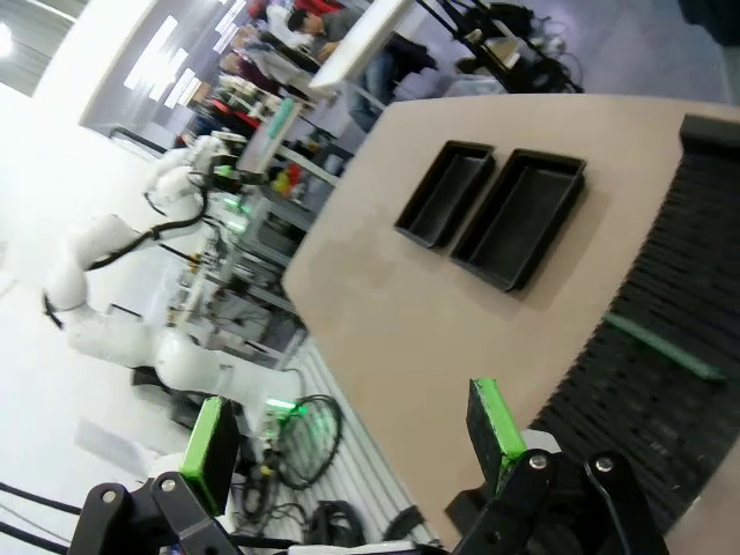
- Depth-wise, the surface at (241, 386) or the surface at (502, 50): which comes first?
- the surface at (241, 386)
- How far is the surface at (561, 341) from me, looking through this camera?
- 42 centimeters
- What's the camera depth reading for the surface at (631, 106)?
- 44 centimeters
- Given 100 centimeters, is the surface at (58, 86) nearer the camera than that?
- no
- The surface at (185, 110) is it farther from camera than the surface at (9, 300)?
- yes
- How far apart, point to point, are the surface at (241, 386) and the surface at (185, 110)?
- 580 centimeters
